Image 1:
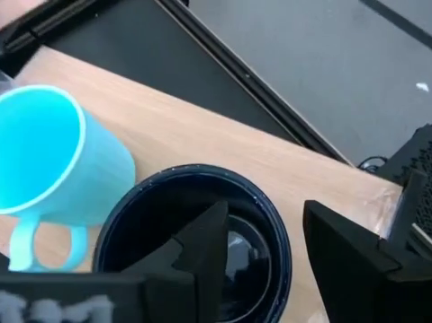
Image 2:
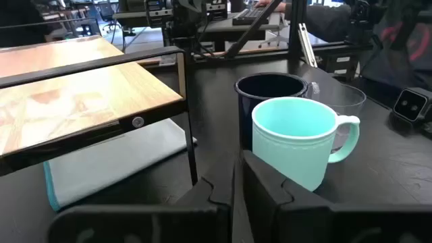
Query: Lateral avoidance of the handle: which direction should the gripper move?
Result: left
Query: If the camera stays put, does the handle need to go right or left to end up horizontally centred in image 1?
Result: right
